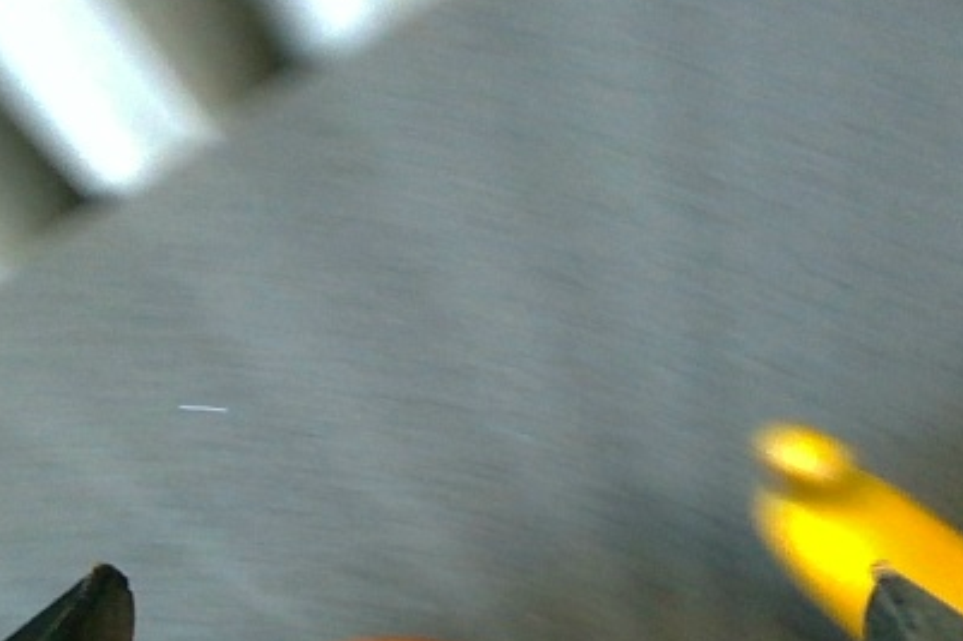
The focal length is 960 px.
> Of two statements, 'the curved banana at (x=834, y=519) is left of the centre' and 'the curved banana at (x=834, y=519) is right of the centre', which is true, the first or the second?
The second
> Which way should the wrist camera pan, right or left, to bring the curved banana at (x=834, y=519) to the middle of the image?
Right
